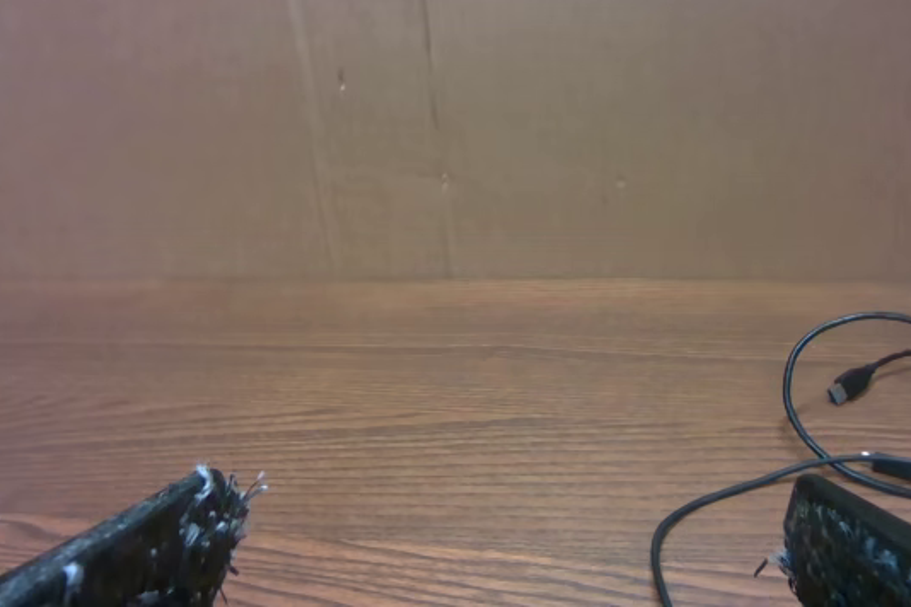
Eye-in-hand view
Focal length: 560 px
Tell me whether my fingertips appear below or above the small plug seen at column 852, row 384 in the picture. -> below
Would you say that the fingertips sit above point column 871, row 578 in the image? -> yes
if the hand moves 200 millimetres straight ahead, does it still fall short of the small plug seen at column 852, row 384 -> yes
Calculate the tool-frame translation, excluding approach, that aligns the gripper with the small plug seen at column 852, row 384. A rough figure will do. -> 0.25 metres right, 0.16 metres down
